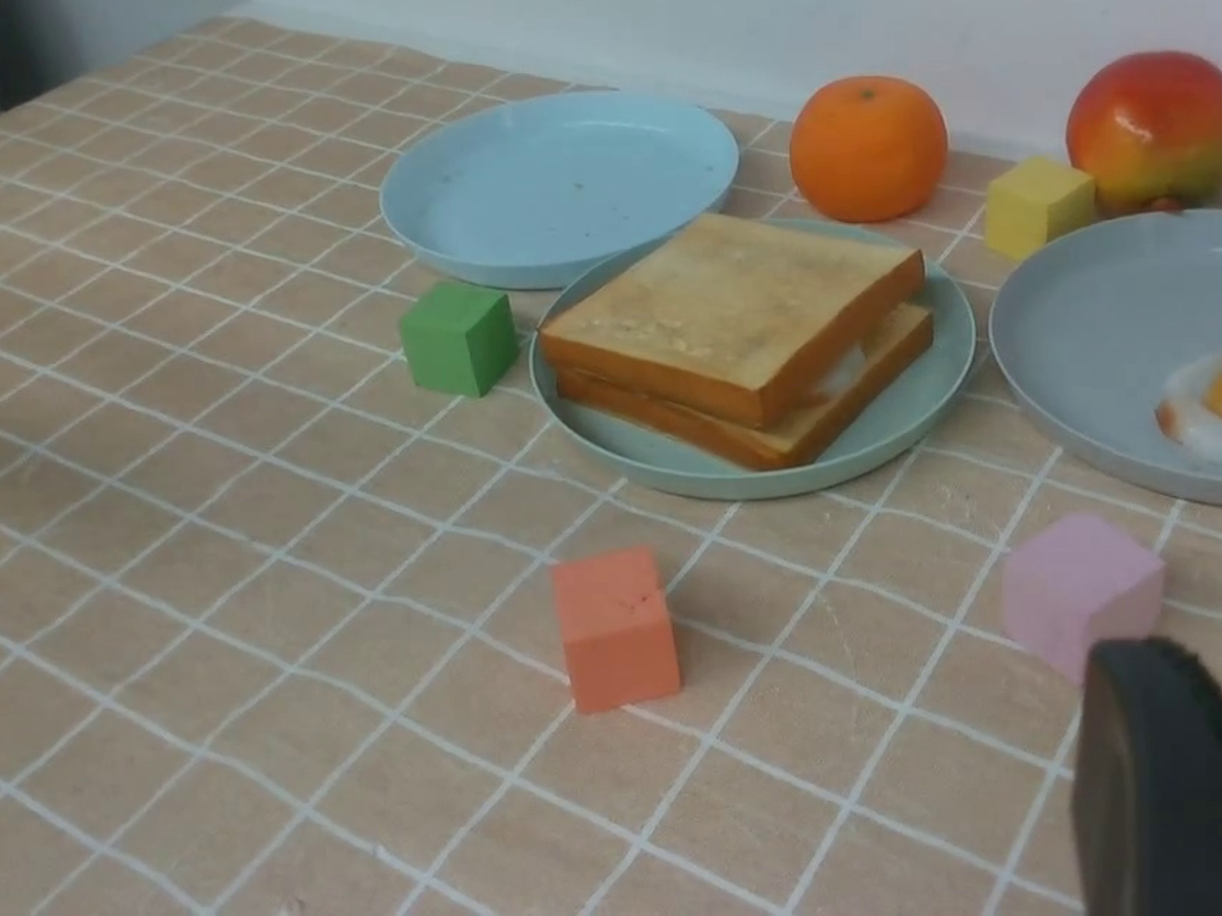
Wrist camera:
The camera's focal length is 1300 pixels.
Query: If an object sitting exactly at the photo's centre swapped places with the pink cube seen at (1083,580), which way would the pink cube seen at (1083,580) move, left or right?
[A] right [B] left
Result: [B] left
Query: To push the coral block seen at (610,594) closer to the pink cube seen at (1083,580), which way in the camera image should the gripper shove it, left or right?
[A] right [B] left
Result: [A] right
